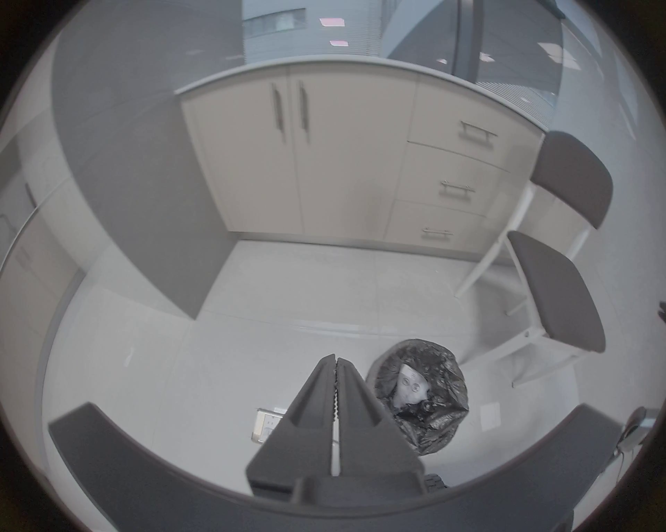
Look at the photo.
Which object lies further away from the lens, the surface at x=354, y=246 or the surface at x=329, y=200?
surface at x=354, y=246

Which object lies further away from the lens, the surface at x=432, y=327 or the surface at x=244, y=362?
surface at x=432, y=327

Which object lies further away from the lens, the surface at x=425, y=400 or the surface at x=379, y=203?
surface at x=379, y=203

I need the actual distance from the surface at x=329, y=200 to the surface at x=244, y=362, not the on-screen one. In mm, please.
697

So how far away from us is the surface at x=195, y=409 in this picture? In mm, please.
428

